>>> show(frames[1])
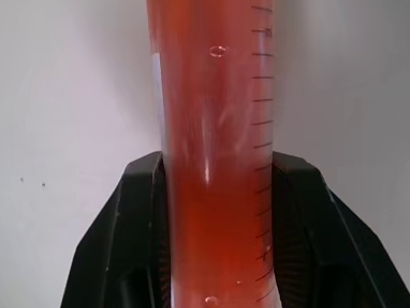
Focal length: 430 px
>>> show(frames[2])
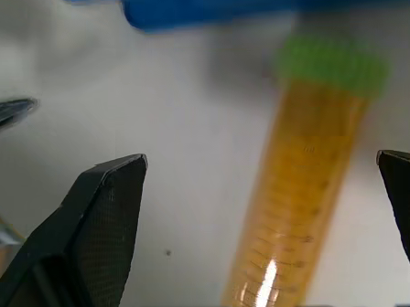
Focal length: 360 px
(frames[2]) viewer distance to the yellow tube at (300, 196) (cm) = 11.5
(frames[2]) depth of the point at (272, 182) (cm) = 12.2
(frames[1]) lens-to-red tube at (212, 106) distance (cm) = 8.3
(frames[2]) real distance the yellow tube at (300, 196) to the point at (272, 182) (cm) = 1.1
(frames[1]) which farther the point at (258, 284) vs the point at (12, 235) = point at (12, 235)
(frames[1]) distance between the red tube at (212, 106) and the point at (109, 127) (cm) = 4.6
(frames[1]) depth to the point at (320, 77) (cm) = 11.6
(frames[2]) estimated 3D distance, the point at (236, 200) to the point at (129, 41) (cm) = 8.7
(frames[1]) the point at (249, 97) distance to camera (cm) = 8.5
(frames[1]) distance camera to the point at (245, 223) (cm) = 9.0
